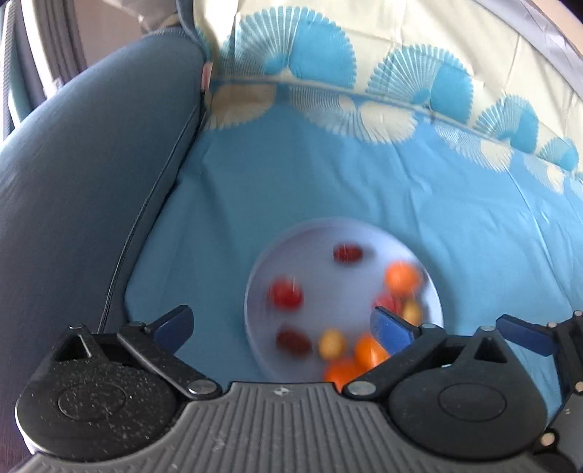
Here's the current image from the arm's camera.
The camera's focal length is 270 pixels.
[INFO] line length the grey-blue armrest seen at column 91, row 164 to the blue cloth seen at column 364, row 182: 0.343m
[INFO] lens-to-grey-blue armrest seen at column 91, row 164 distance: 0.194m
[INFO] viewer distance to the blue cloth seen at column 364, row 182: 0.373m
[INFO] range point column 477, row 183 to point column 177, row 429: 0.546m
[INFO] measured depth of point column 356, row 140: 0.433m
